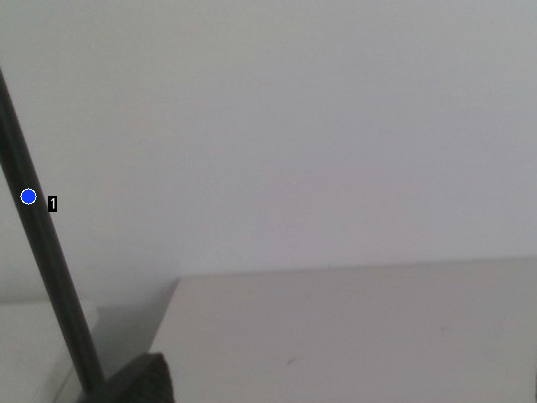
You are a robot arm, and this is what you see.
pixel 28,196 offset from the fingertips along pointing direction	299 mm
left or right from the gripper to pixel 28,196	Left
